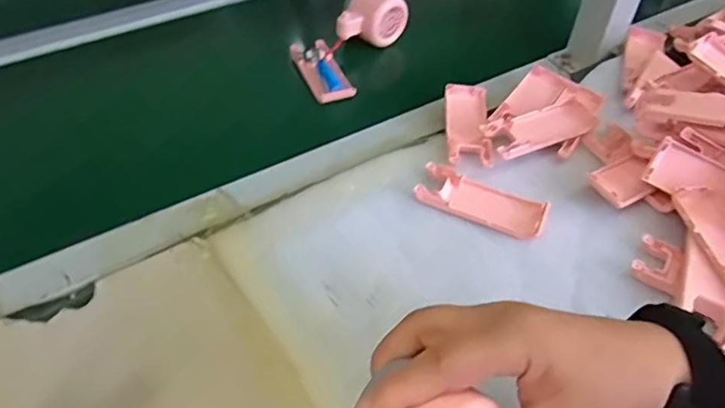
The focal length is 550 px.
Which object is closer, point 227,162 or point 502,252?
point 502,252

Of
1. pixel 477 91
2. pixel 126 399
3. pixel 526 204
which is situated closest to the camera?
pixel 126 399

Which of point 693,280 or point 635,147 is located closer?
point 693,280

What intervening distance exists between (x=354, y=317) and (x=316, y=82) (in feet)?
0.933

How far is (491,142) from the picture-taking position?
50.4 centimetres

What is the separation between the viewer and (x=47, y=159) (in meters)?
0.676

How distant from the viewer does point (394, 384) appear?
9.41 inches

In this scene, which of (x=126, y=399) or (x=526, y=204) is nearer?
(x=126, y=399)

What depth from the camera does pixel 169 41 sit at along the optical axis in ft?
2.397

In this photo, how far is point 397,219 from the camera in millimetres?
456

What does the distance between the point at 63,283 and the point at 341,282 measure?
20.8cm

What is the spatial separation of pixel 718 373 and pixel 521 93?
392 mm

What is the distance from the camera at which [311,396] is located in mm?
360

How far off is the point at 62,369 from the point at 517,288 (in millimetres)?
322

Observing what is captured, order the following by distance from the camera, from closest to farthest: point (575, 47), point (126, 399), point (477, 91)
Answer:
1. point (126, 399)
2. point (477, 91)
3. point (575, 47)

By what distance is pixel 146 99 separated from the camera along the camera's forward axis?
729 millimetres

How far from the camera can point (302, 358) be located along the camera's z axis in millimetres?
377

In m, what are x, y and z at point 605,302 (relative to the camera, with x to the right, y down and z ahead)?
(0.178, 0.072, 0.412)

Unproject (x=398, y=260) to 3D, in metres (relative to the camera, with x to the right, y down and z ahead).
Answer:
(0.027, 0.044, 0.430)

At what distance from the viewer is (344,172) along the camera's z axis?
48.3 cm

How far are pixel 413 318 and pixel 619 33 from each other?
47.7 cm

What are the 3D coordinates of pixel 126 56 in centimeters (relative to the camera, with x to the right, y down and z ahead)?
(-31.1, -19.4, 71.9)

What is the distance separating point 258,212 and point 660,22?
0.555m
